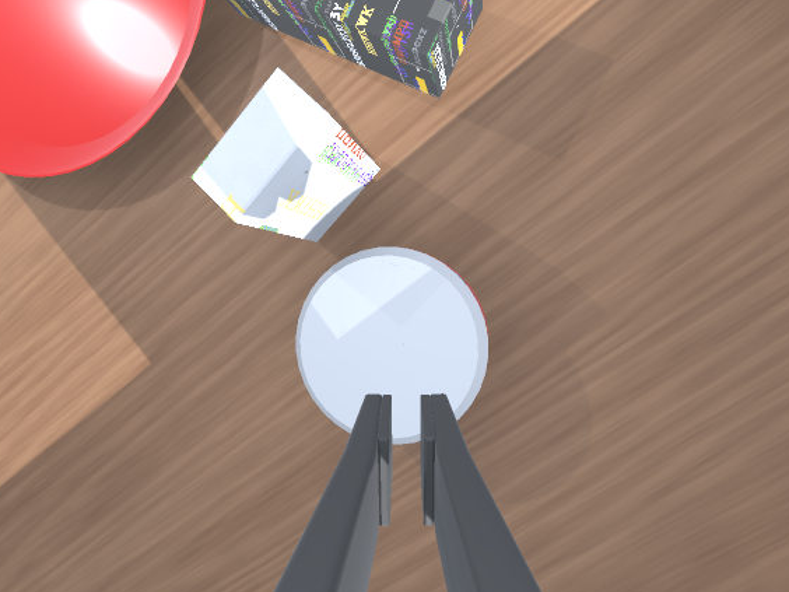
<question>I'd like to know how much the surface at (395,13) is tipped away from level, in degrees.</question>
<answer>0°</answer>
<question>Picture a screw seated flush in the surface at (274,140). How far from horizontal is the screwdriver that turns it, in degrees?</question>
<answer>90°</answer>
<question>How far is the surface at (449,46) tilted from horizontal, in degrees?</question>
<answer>90°</answer>
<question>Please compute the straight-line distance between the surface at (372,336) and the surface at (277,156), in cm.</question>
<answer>8.0 cm</answer>
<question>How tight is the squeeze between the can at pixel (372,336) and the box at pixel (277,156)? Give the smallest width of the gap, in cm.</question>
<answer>2.4 cm</answer>
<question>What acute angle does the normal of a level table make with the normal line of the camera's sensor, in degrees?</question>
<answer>13°</answer>
